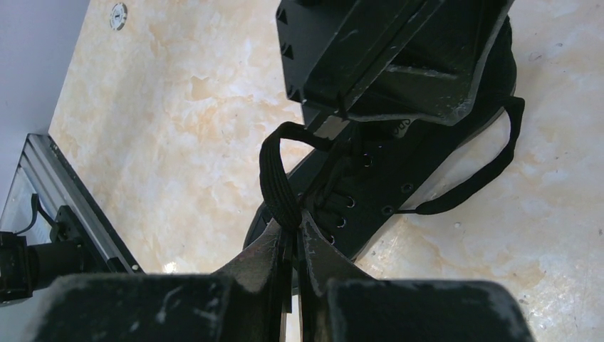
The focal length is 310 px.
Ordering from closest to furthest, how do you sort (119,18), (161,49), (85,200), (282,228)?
(282,228) → (161,49) → (119,18) → (85,200)

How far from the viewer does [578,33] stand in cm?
18.8

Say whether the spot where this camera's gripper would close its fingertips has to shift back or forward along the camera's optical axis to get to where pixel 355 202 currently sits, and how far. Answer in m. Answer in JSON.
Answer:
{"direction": "forward", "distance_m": 0.060}

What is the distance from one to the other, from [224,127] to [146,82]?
0.163 m

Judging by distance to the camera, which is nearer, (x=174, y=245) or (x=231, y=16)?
(x=231, y=16)

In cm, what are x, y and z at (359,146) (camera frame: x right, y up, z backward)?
(3.5, 1.7, -19.1)

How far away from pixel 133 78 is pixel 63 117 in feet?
0.701

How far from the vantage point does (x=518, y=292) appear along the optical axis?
19.9cm

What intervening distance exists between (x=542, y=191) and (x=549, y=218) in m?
0.017

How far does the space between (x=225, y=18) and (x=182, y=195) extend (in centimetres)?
20.8

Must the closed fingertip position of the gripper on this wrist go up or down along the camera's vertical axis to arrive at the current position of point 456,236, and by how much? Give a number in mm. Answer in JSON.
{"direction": "down", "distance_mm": 25}

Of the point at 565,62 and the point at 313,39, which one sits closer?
the point at 313,39

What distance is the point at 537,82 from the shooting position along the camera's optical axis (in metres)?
0.197

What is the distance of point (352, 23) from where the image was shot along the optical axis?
0.067m

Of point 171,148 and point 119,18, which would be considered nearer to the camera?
point 171,148

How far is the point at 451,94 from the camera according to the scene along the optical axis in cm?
12.8

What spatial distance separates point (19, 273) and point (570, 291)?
553mm

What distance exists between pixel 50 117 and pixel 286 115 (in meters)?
0.579

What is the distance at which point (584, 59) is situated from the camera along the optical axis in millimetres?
186

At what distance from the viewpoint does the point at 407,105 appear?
0.428 ft

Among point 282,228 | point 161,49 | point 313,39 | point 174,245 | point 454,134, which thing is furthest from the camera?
point 161,49

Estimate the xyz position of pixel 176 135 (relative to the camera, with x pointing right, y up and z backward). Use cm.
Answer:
(-15.4, 4.7, -37.7)

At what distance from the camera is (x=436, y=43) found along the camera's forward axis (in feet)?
0.347

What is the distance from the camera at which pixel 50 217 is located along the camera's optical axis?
1.645ft

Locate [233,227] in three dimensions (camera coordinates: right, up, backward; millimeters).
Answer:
(-72, -57, -324)

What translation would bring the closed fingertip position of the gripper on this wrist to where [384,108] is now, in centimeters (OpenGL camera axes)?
(3.7, 4.6, 2.4)

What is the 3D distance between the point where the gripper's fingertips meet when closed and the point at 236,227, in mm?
188
